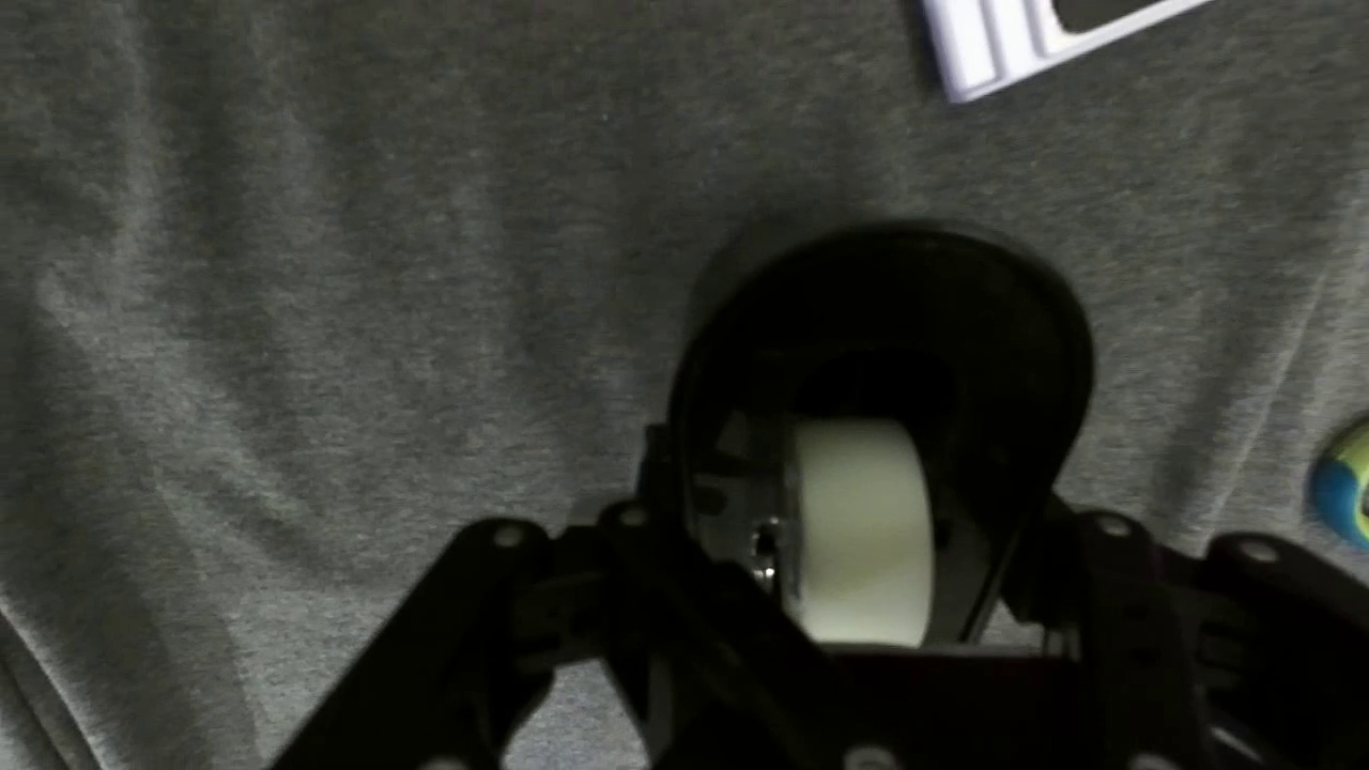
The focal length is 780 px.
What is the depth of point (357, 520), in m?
0.217
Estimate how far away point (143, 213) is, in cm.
18.2
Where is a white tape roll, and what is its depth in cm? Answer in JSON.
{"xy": [867, 554], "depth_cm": 13.3}
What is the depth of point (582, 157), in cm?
18.1
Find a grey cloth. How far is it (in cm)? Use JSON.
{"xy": [372, 210], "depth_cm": 18.4}
